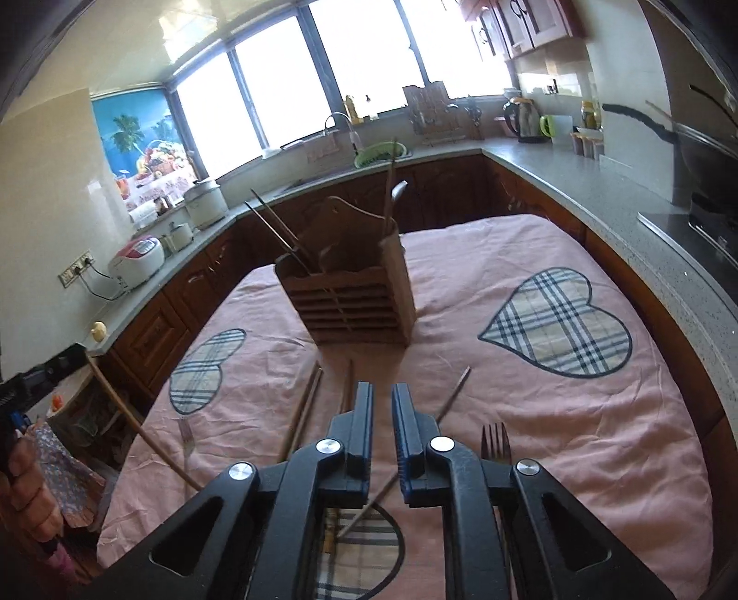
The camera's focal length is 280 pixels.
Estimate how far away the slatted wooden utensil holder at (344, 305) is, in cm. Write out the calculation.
Physical span ~ 18.0 cm
Edge pixels: (327, 199), (355, 342)
Apparent span = sqrt((355 - 327)**2 + (342 - 199)**2) = 146 px
Distance = focal length * physical span / apparent span = 280 * 18.0 / 146 = 34.5 cm
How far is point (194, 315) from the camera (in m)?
1.098
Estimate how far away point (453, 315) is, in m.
0.354
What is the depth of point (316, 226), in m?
0.334
